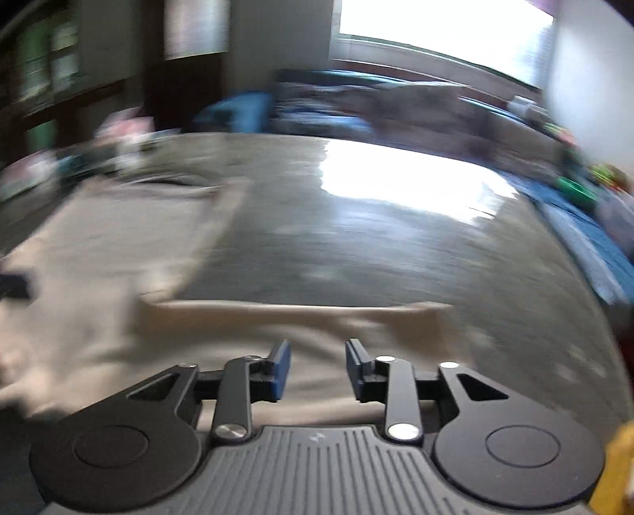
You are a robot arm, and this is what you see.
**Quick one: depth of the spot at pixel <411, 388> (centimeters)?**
approx. 7.5 centimeters

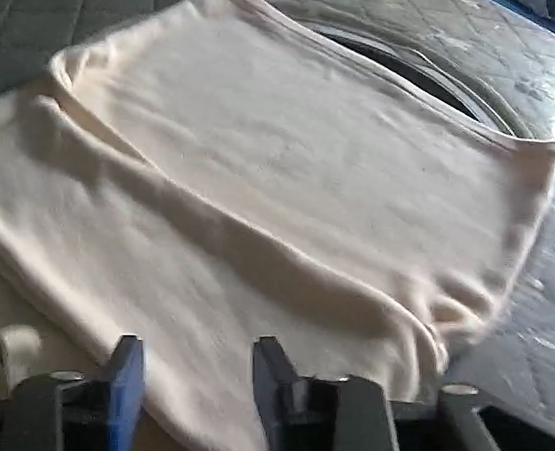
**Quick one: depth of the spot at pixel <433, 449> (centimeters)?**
approx. 8.7 centimeters

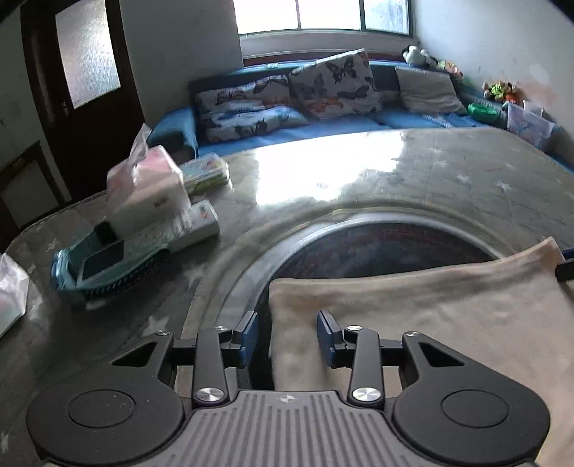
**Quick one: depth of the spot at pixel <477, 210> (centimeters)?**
approx. 23.2 centimeters

